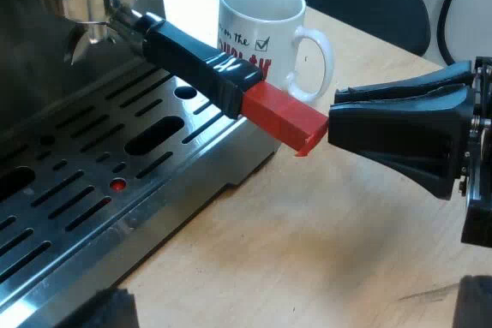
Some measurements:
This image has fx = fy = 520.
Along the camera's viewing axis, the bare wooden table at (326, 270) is 16.0 in out.
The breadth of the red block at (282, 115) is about 0.9 in.
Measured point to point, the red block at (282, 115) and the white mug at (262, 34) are 8.8 in apart.
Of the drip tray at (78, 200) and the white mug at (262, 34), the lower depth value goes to the drip tray.
